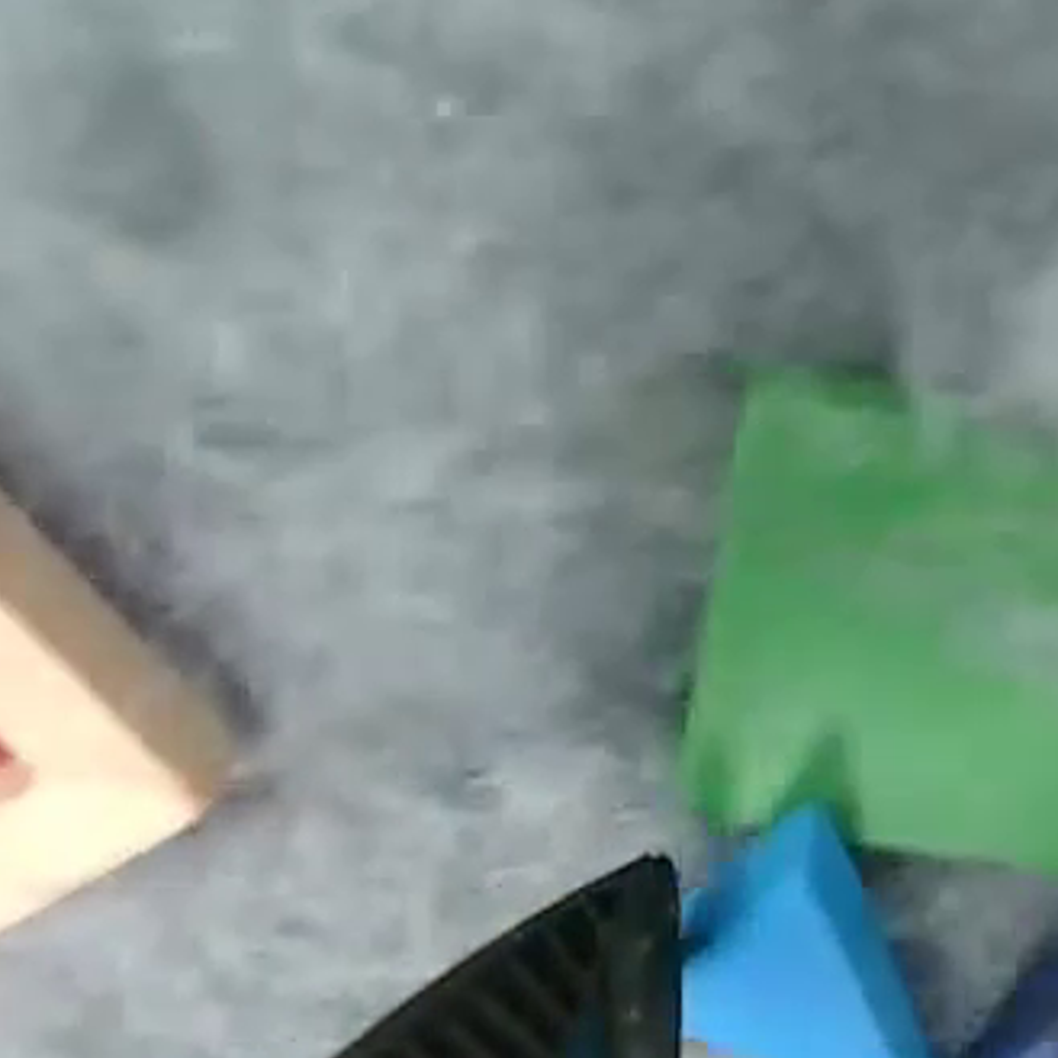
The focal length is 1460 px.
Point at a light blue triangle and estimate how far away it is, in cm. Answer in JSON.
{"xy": [799, 979], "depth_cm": 12.3}
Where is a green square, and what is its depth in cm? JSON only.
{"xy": [969, 638], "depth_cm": 11.3}
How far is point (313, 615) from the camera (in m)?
0.118
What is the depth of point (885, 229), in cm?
10.0
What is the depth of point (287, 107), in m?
0.097
